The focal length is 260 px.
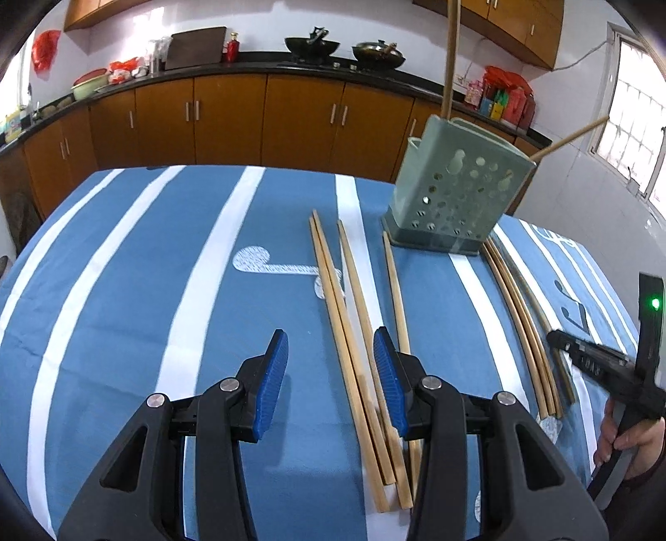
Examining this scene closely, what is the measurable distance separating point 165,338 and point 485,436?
7.56 inches

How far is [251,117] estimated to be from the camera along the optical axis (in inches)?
42.48

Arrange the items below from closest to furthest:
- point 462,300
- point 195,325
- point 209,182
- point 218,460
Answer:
point 218,460
point 195,325
point 462,300
point 209,182

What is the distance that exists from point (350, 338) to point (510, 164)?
224mm

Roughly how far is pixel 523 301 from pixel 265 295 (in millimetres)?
281

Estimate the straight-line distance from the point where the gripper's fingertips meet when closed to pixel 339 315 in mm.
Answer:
62

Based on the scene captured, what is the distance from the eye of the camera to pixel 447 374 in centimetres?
17.3

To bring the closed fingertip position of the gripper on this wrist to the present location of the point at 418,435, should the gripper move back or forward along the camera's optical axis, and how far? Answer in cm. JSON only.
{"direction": "back", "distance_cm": 6.7}

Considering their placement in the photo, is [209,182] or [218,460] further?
[209,182]

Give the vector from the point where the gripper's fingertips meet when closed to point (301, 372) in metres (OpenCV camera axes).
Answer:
(-0.020, 0.032, 0.028)

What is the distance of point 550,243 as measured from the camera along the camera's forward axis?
408mm

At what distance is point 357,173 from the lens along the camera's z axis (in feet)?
4.591

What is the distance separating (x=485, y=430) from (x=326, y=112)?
1.355 metres

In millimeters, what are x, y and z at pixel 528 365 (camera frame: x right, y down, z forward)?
(191, 92, 184)

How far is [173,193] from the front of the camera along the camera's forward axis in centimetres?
27.3

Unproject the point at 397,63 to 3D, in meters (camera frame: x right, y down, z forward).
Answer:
(0.378, -1.194, 1.094)

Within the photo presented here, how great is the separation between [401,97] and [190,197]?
125.8cm

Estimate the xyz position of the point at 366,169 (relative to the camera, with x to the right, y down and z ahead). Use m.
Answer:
(0.193, -0.575, 1.386)

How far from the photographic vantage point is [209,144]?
1141 mm

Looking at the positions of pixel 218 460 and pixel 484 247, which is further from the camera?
pixel 484 247

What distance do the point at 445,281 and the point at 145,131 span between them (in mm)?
1566

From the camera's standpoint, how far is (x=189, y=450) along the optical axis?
10.5 centimetres

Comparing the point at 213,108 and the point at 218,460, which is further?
the point at 213,108

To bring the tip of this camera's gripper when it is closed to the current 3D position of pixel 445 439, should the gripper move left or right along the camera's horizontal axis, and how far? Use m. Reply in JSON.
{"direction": "right", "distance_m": 0.030}

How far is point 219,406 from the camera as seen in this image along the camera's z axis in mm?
65

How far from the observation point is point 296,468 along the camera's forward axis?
11.3 centimetres

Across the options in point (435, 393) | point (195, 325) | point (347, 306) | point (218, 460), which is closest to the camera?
point (218, 460)
